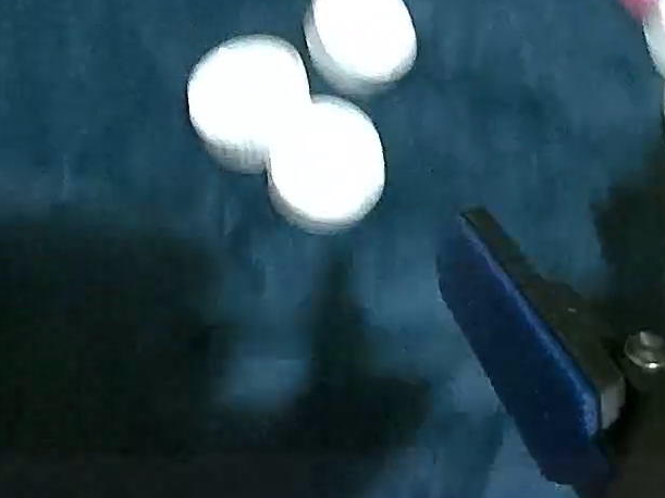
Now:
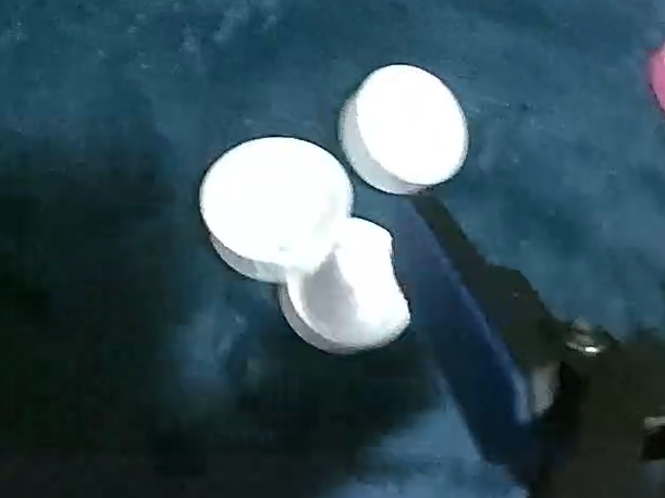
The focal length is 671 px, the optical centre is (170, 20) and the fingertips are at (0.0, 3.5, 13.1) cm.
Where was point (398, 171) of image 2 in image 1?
[357, 66]
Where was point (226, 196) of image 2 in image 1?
[207, 96]
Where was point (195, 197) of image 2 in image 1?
[186, 107]
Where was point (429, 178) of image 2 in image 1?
[389, 74]
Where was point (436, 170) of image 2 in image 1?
[392, 63]
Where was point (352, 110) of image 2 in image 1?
[312, 24]
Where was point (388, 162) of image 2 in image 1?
[347, 60]
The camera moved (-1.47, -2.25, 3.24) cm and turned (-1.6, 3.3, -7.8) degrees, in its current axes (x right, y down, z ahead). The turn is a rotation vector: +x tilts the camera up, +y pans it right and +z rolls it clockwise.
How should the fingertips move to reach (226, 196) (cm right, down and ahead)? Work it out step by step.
In image 1: (207, 96)
Lens distortion: small
Corrected for the turn = (207, 96) rotated by (1.6, -3.3, 7.8) degrees = (159, 79)
Disparity in y = 79 - 196 = -117 px
Pixels from centre = 79 - 20 = 59 px
Depth = (focal length * move down - pixels from centre * move ahead) / disparity = (671 * (-2.25) - 59 * 3.24) / (-117) = (-1509.75 - 191.16) / (-117) = -1700.91 / (-117) = 14.5 cm
Right of the camera = (x - centre x) * depth / focal length = (226 - 170) * 14.5 / 671 = 1.2 cm
Down from the camera = (y - centre y) * depth / focal length = (196 - 20) * 14.5 / 671 = 3.8 cm
From the fingertips = (right, down, depth) - fingertips = (1.2, 3.8, 14.5) - (0.0, 3.5, 13.1) = (1.2, 0.3, 1.4) cm
Is that point where the fingertips would close? maybe
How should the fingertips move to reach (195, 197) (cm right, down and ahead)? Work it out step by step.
In image 1: (186, 107)
Lens distortion: small
Corrected for the turn = (186, 107) rotated by (1.6, -3.3, 7.8) degrees = (137, 87)
Disparity in y = 87 - 197 = -110 px
Pixels from centre = 87 - 20 = 67 px
Depth = (focal length * move down - pixels from centre * move ahead) / disparity = (671 * (-2.25) - 67 * 3.24) / (-110) = (-1509.75 - 217.08) / (-110) = -1726.83 / (-110) = 15.7 cm
Right of the camera = (x - centre x) * depth / focal length = (195 - 170) * 15.7 / 671 = 0.6 cm
Down from the camera = (y - centre y) * depth / focal length = (197 - 20) * 15.7 / 671 = 4.1 cm
From the fingertips = (right, down, depth) - fingertips = (0.6, 4.1, 15.7) - (0.0, 3.5, 13.1) = (0.6, 0.6, 2.6) cm
Is that point where the fingertips would close? no
